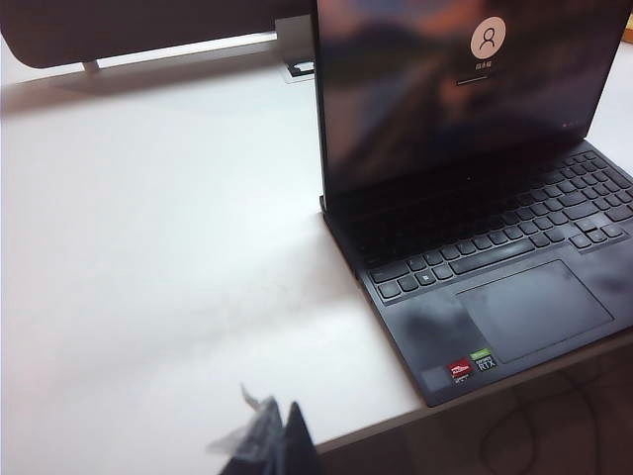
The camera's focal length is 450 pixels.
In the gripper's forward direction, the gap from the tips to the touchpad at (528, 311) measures 26.8 cm.
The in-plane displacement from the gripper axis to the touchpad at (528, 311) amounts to 19.4 cm right and 18.0 cm down.
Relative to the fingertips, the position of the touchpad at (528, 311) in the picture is higher.
